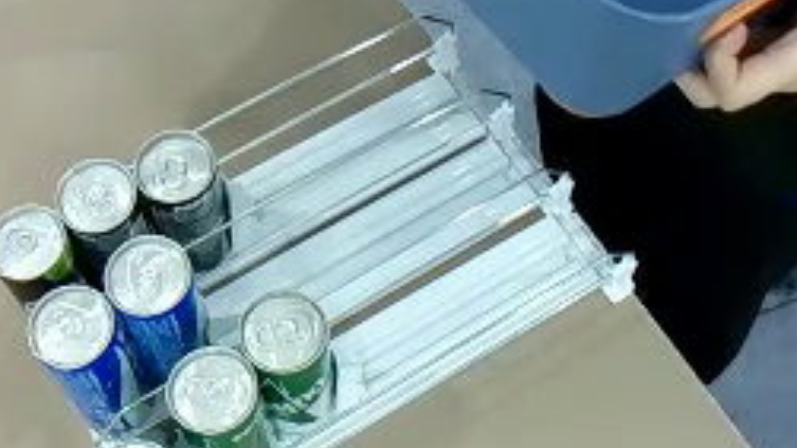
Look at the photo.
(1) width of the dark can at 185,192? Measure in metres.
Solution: Roughly 0.052 m.
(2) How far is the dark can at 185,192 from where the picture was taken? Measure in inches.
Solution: Roughly 27.1 in.
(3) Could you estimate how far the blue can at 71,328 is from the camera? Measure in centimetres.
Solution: Roughly 62.9 cm.
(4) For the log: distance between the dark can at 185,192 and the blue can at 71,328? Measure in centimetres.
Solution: Roughly 11.5 cm.
